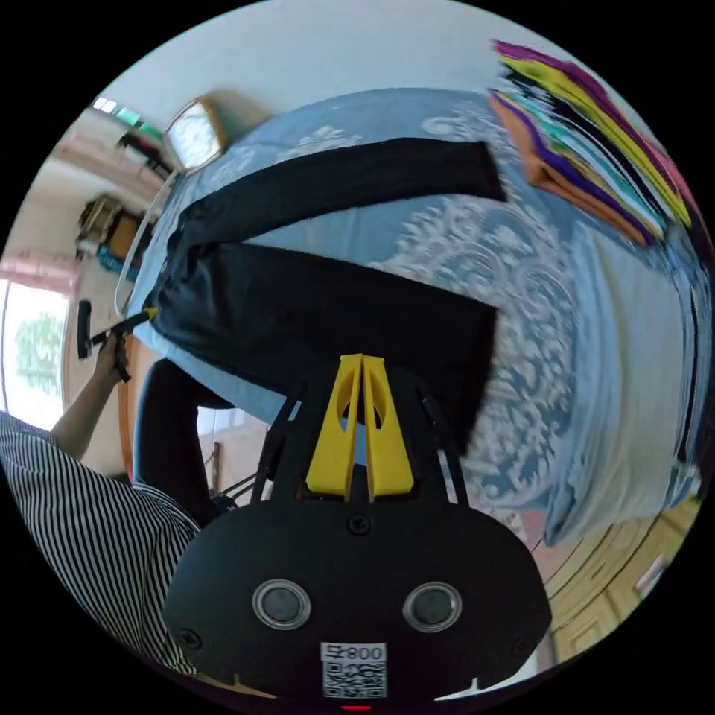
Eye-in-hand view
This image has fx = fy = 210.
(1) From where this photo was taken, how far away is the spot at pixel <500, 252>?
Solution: approx. 195 mm
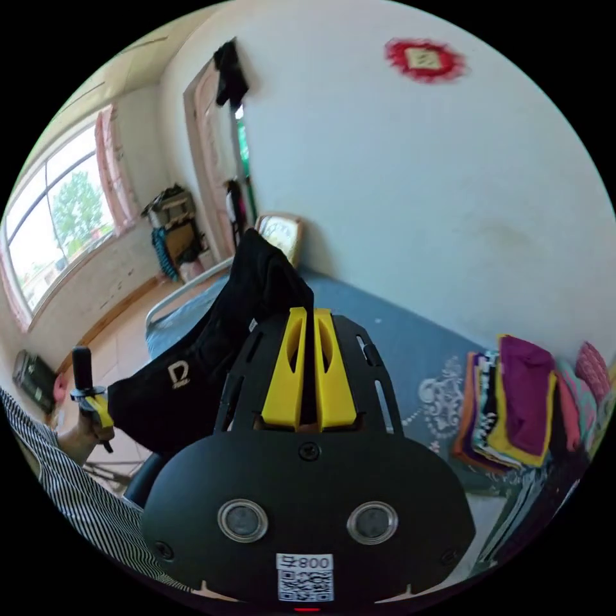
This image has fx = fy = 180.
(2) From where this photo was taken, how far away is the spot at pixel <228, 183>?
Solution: approx. 833 mm
